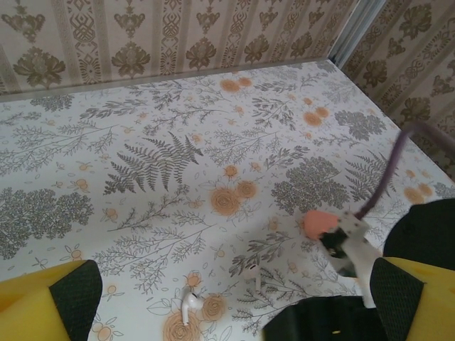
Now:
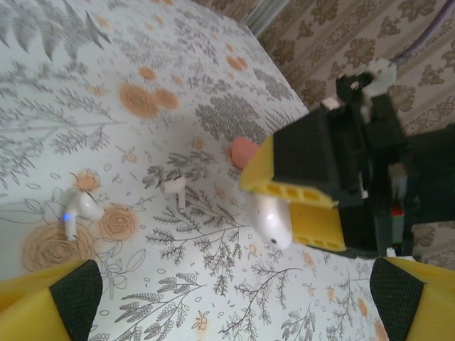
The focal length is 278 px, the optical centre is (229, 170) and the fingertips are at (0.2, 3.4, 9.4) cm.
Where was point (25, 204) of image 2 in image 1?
[161, 302]
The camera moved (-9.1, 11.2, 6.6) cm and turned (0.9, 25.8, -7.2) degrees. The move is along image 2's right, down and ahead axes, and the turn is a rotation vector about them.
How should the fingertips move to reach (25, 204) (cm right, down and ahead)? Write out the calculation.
Match in image 1: (161, 302)
Lens distortion: small
Corrected for the turn = (161, 302) rotated by (-0.9, -25.8, 7.2) degrees = (-26, 324)
Shift in y = 324 − 204 = 120 px
Pixels from centre = 324 − 170 = 154 px
Depth = (focal length × move down − pixels from centre × move ahead) / shift = (278 × 11.2 − 154 × 6.6) / 120 = (3113.6 − 1016.4) / 120 = 2097.2 / 120 = 17.5 cm
Right of the camera ≈ -13.1 cm
Down from the camera ≈ 2.1 cm
Offset = (right, down, depth) − fingertips = (-13.1, 2.1, 17.5) − (0.2, 3.4, 9.4) = (-13.3, -1.3, 8.1) cm
Would closing now pinch that exact spot? no
